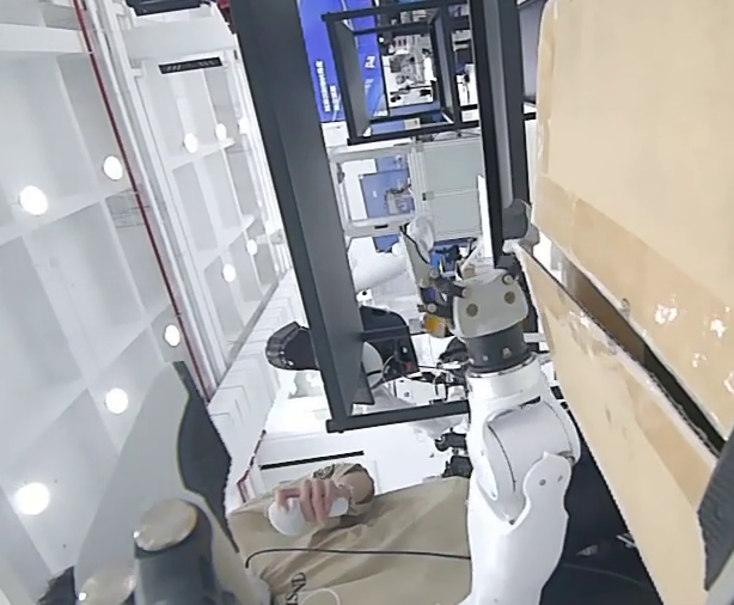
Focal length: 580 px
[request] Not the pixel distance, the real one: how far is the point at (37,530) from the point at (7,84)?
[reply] about 3027 mm
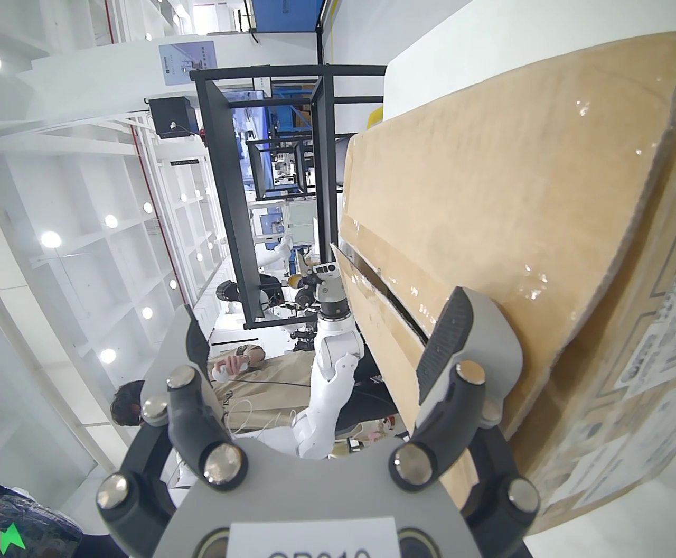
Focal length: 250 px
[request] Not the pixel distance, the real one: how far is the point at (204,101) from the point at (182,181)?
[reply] about 5320 mm
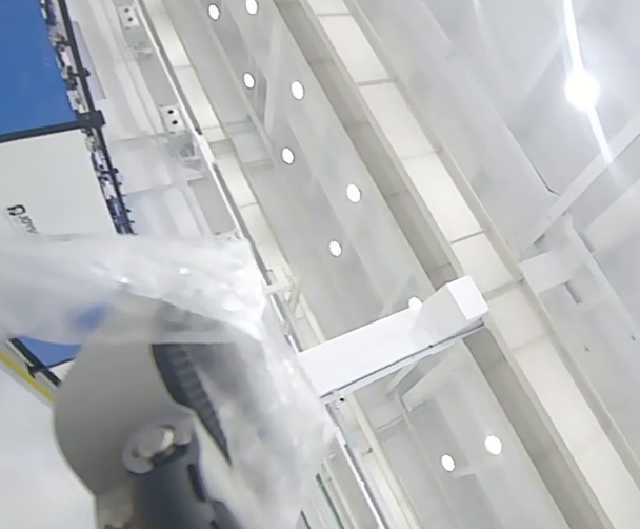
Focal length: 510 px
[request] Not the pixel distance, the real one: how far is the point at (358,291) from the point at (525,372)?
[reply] about 3018 mm
